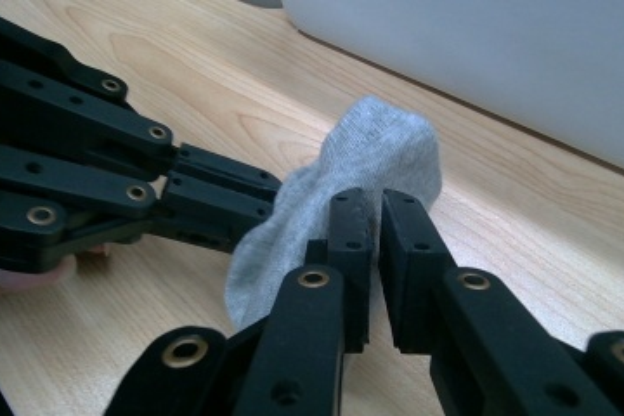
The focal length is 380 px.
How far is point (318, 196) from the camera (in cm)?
9.5
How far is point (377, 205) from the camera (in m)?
0.100
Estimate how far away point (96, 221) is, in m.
0.100
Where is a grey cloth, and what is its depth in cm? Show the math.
Pixel: (378, 155)
Endpoints: (232, 261), (433, 128)
Size in the image = √((433 - 232)² + (261 - 128)²) = 241 px
Real size ≈ 6.5 cm
Depth = focal length × real size / size in the image = 380 × 6.5 / 241 = 10.2 cm
